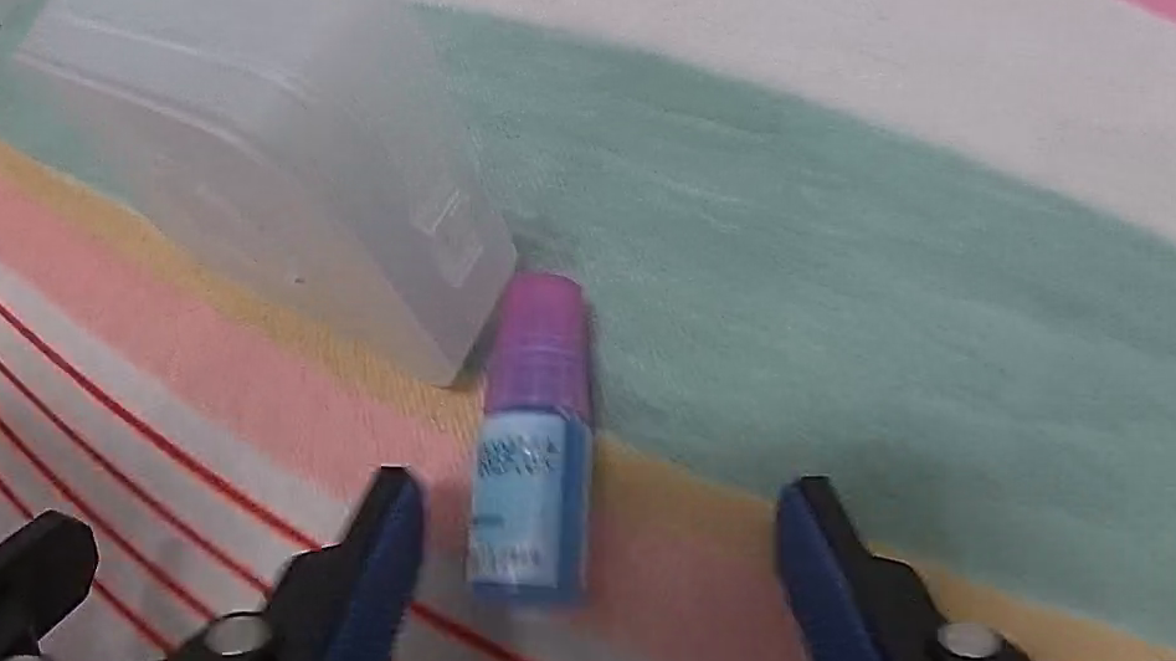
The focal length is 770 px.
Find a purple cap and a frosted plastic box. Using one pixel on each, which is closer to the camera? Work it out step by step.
Purple cap: at (543, 341), depth ≈ 12.9 cm
Frosted plastic box: at (294, 144), depth ≈ 7.7 cm
Depths: 7.7 < 12.9
Closer: frosted plastic box
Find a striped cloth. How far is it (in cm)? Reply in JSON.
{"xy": [963, 276], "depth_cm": 14.0}
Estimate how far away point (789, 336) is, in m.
0.139
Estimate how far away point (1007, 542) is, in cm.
11.7
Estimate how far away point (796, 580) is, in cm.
10.7
